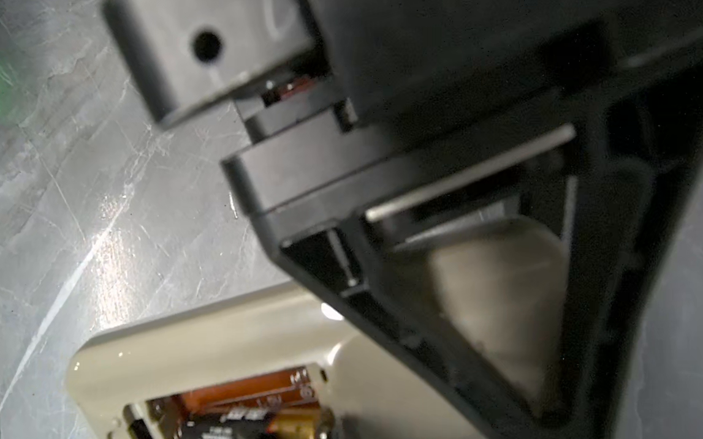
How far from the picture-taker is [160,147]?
11.30 inches

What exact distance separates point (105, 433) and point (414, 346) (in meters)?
0.09

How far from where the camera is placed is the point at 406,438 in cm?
9.8

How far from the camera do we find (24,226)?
26.2cm

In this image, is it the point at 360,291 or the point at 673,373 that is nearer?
the point at 360,291

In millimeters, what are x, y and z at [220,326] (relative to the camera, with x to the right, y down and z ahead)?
(-32, 24, 97)

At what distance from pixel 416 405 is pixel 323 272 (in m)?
0.05

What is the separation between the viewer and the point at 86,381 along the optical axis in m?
0.10

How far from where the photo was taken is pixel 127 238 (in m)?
0.27

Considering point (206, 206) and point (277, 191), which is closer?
point (277, 191)

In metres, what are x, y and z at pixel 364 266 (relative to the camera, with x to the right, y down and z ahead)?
(0.002, 0.007, 0.065)

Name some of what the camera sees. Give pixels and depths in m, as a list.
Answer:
- remote control (225, 340): 0.096 m

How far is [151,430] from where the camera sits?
0.349 feet

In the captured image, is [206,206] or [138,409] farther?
[206,206]

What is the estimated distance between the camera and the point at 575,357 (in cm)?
8.4

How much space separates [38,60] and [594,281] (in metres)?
0.37

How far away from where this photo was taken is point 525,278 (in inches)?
3.43

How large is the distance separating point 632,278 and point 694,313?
13.31 inches
